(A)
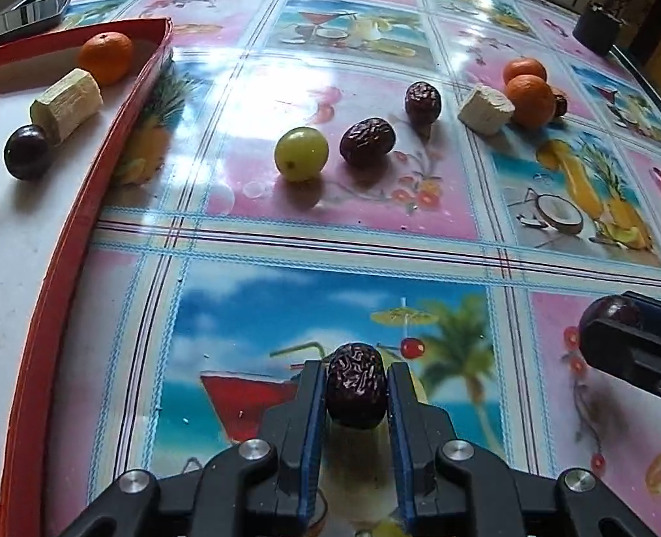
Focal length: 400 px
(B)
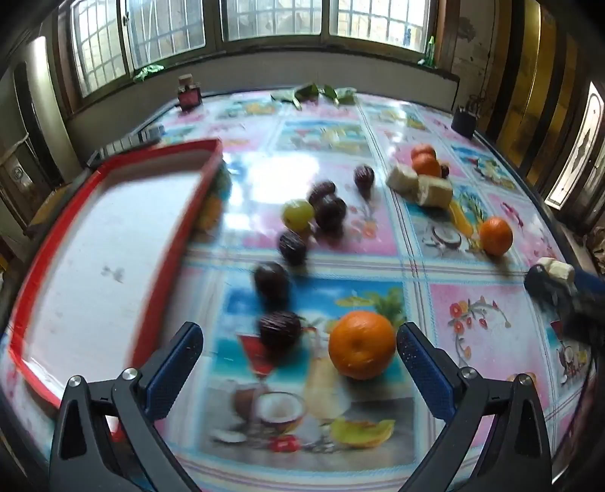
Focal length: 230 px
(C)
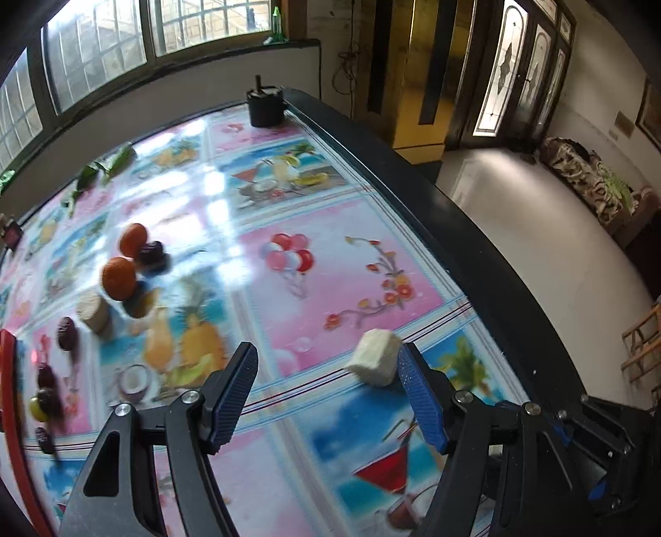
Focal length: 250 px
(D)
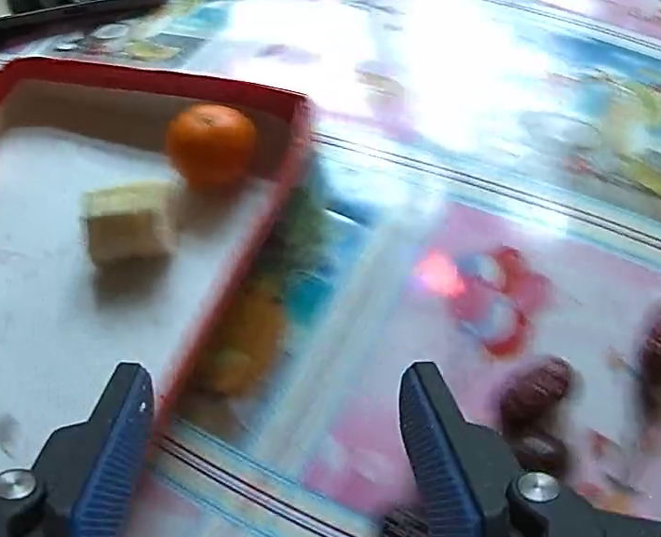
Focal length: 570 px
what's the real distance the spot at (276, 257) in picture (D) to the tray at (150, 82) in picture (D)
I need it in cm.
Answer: 11.3 cm
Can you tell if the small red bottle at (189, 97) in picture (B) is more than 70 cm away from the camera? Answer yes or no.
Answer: no
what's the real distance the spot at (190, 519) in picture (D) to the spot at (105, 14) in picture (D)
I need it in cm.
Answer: 33.4 cm
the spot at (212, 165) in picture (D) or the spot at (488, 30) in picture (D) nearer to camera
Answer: the spot at (212, 165) in picture (D)
